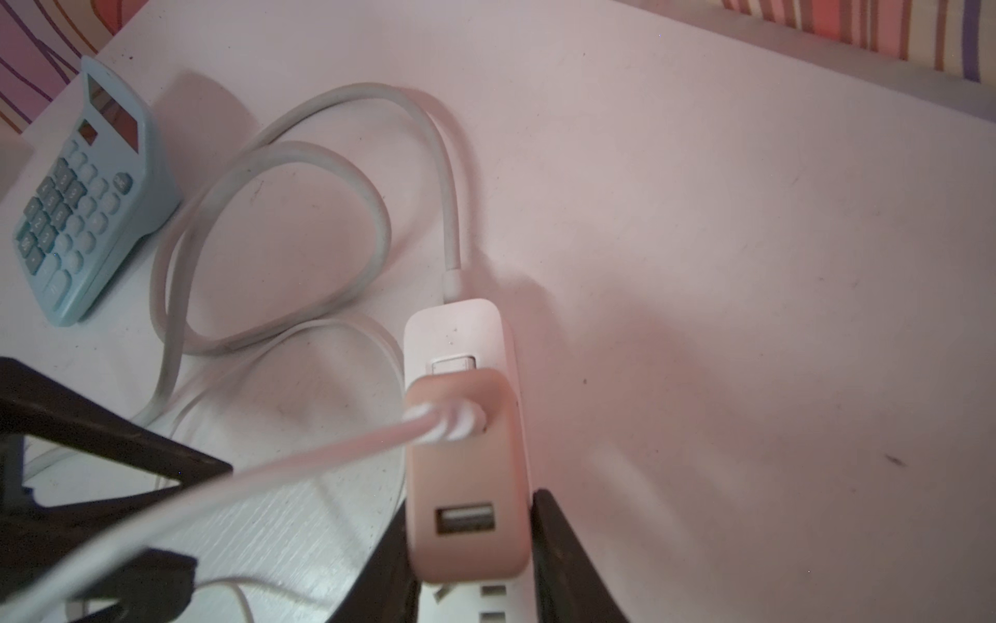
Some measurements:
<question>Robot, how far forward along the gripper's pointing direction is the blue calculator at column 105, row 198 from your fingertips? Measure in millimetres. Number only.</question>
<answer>167</answer>
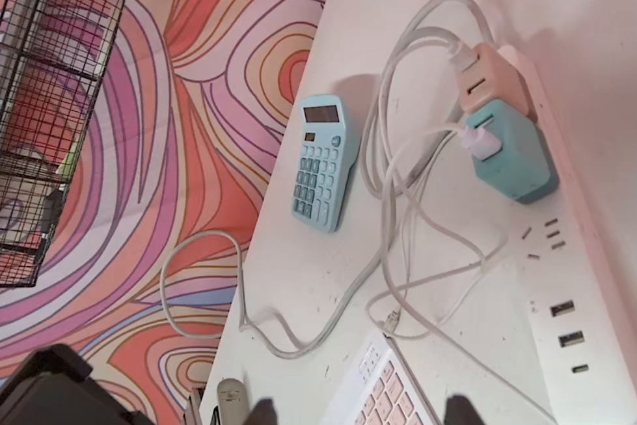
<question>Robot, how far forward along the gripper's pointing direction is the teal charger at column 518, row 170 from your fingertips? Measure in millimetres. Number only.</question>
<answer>145</answer>
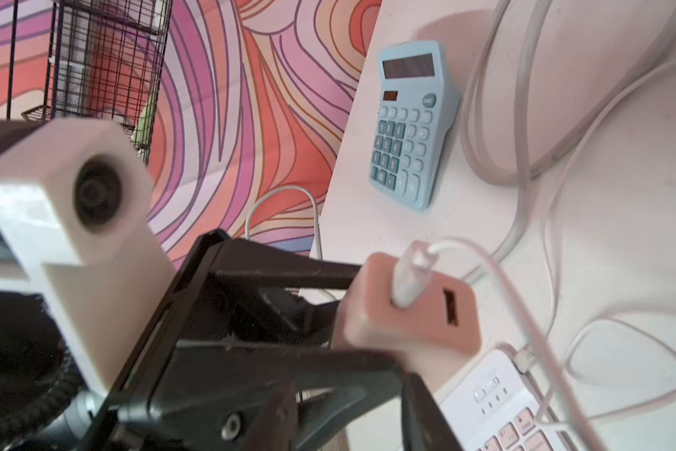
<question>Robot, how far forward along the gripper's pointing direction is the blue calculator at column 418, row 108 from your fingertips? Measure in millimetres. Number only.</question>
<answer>281</answer>
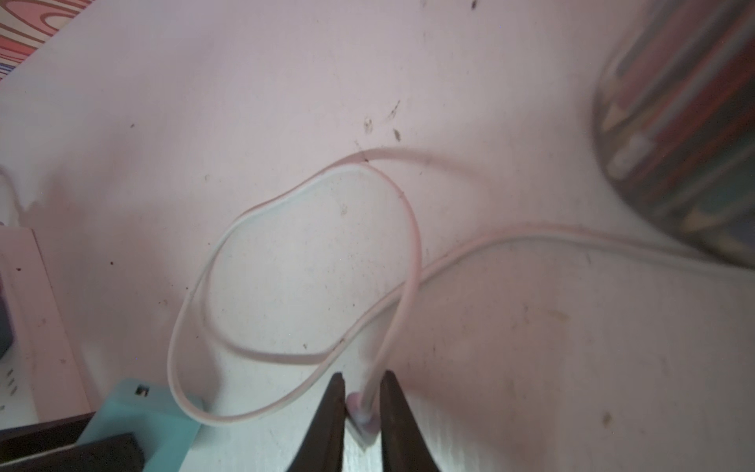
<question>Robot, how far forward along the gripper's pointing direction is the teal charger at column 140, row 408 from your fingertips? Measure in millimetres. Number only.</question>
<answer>13</answer>
